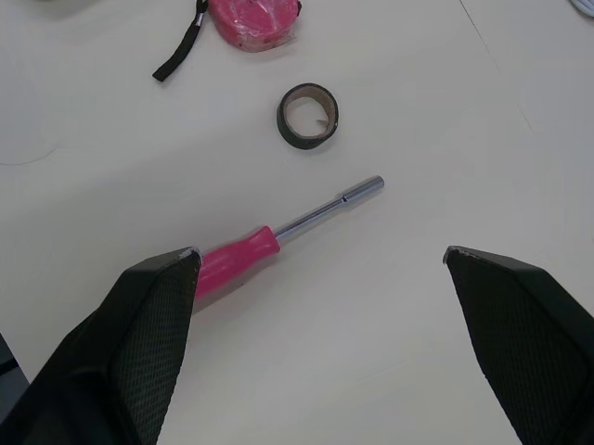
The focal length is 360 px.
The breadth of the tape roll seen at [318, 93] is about 44 mm.
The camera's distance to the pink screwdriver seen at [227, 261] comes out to 206 mm.
